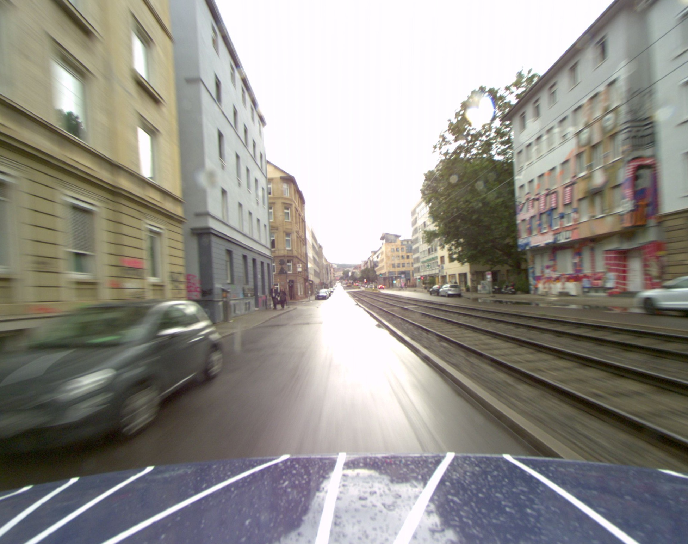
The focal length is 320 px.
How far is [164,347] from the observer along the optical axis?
15.5 ft

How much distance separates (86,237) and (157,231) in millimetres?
3091

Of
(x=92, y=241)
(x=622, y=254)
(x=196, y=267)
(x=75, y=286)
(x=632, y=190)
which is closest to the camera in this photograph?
(x=75, y=286)

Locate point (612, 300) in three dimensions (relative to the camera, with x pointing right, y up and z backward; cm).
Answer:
(1683, -184, -2013)

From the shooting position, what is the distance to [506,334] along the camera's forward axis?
9.78 m

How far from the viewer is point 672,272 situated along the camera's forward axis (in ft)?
52.7

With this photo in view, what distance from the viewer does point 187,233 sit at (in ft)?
51.5

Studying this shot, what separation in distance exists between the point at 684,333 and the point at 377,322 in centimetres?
1061

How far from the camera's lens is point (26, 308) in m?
6.36

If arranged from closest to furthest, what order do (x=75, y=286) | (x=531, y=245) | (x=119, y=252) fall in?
(x=75, y=286) < (x=119, y=252) < (x=531, y=245)

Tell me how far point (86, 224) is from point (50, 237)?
1.39 m

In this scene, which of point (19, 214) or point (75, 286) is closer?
point (19, 214)

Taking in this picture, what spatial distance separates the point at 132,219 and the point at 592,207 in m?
26.9

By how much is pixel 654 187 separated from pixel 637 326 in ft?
46.5

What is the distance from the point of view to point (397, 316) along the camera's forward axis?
18.0 m

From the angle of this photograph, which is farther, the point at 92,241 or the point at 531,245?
the point at 531,245

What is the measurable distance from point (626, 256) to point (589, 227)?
2906 millimetres

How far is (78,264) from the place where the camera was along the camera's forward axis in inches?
328

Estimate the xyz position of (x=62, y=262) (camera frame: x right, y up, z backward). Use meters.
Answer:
(-6.46, 0.19, -7.34)

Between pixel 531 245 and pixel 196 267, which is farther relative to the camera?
pixel 531 245

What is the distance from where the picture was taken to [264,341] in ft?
34.9

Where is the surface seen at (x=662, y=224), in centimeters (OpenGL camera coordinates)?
(1860, 273, -1909)

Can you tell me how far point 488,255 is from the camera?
3760cm
